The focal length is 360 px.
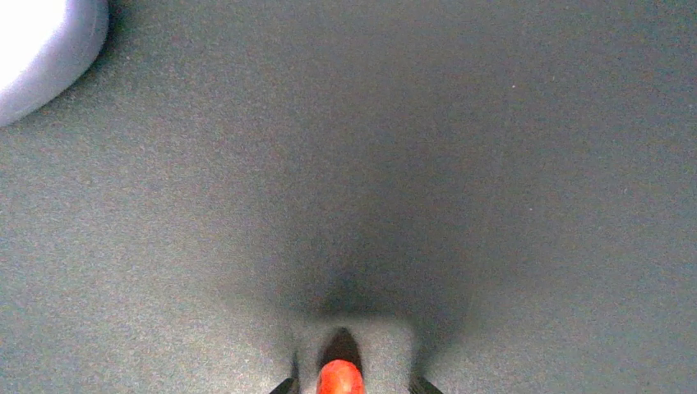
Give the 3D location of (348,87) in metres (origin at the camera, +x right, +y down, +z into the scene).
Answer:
(0.001, -0.031, 0.100)

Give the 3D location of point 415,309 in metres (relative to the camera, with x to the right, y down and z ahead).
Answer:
(0.022, 0.034, 0.108)

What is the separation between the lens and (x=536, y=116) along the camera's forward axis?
10.2 cm

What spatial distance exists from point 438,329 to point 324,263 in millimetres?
41

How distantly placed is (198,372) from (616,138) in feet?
0.474

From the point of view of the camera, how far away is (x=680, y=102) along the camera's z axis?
0.103 m

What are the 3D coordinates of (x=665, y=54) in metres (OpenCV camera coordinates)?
(0.092, -0.041, 0.101)

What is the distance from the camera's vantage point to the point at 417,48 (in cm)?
9.9

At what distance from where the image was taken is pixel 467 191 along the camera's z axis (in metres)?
0.104

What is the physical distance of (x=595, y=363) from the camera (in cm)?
11.2

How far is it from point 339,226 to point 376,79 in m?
0.043

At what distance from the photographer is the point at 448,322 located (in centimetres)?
10.9

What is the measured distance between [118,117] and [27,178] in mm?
32

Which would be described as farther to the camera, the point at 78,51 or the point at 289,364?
the point at 289,364

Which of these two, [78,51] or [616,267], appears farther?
[616,267]

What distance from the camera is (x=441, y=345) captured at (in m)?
0.110

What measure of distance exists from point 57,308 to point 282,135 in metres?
0.086

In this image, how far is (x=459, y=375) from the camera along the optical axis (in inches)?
4.38

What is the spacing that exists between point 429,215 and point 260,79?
6.2 centimetres

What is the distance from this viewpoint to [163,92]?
0.099 meters
